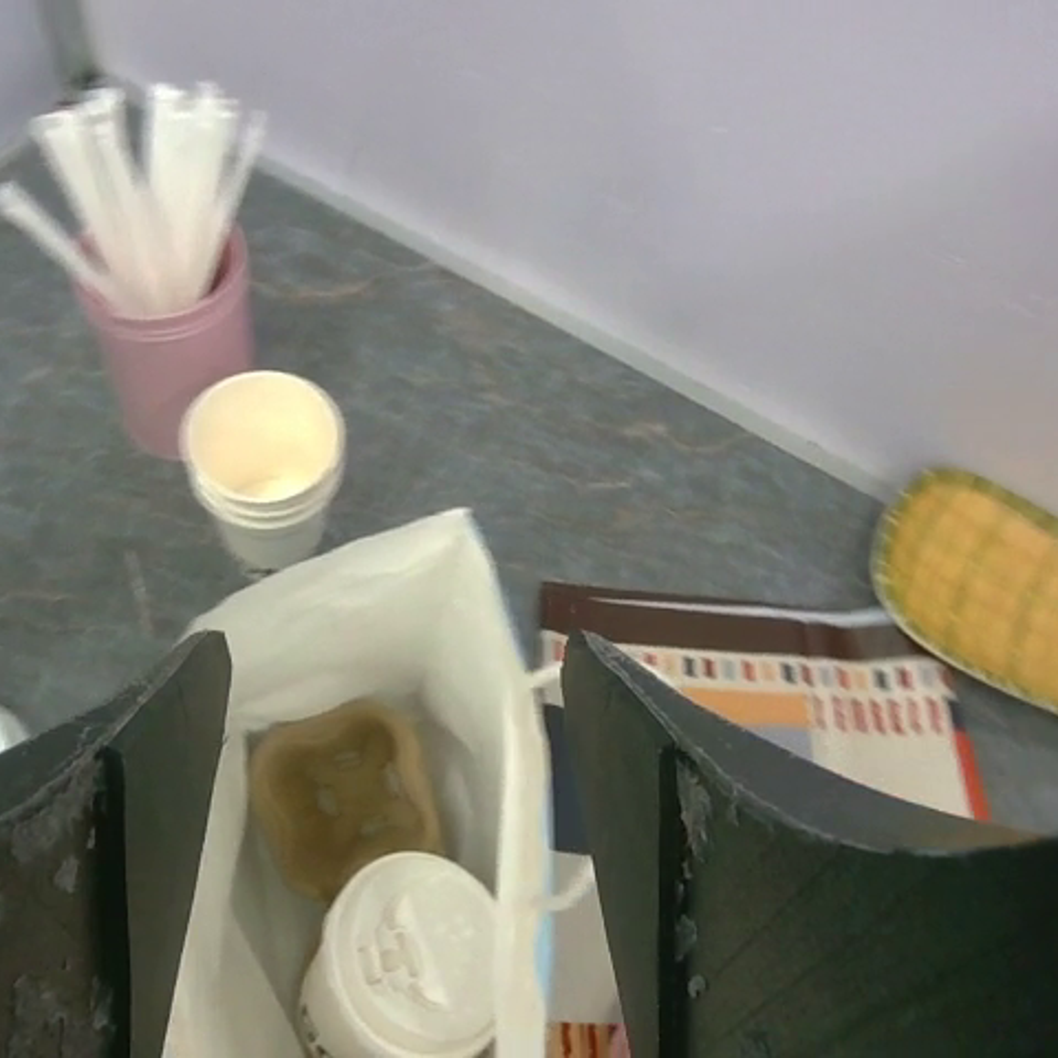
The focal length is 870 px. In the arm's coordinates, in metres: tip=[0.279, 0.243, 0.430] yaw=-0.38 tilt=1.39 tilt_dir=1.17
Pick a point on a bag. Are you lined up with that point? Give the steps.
Bag: at (397, 618)
Where the gripper would land if lowered vertically: (353, 884)
Offset right in the picture: about 0.017 m
Offset up in the picture: about 0.108 m
Picture right, in the arm's axes = (cos(yaw), sin(yaw)) = (cos(-0.38), sin(-0.38)) = (0.929, -0.371)
Picture up, in the arm's axes = (-sin(yaw), cos(yaw)) = (0.371, 0.929)
Move = offset right * picture right + offset up * picture up = 0.017 * (0.929, -0.371) + 0.108 * (0.371, 0.929) = (0.056, 0.094) m
New position = tip + move = (0.279, 0.243) + (0.056, 0.094) = (0.335, 0.337) m
Length of the move = sqrt(0.056^2 + 0.094^2) = 0.109 m
Lined up (within 0.02 m)? 0.109 >= 0.02, so no
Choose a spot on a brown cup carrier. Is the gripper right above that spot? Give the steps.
Brown cup carrier: at (338, 781)
Where the gripper would land if lowered vertically: (353, 884)
Offset right in the picture: about -0.007 m
Offset up in the picture: about 0.075 m
Picture right, in the arm's axes = (cos(yaw), sin(yaw)) = (cos(-0.38), sin(-0.38)) = (0.929, -0.371)
Picture up, in the arm's axes = (-sin(yaw), cos(yaw)) = (0.371, 0.929)
Move = offset right * picture right + offset up * picture up = -0.007 * (0.929, -0.371) + 0.075 * (0.371, 0.929) = (0.021, 0.072) m
New position = tip + move = (0.279, 0.243) + (0.021, 0.072) = (0.300, 0.315) m
Length of the move = sqrt(0.021^2 + 0.072^2) = 0.075 m
Lined up (within 0.02 m)? 0.075 >= 0.02, so no
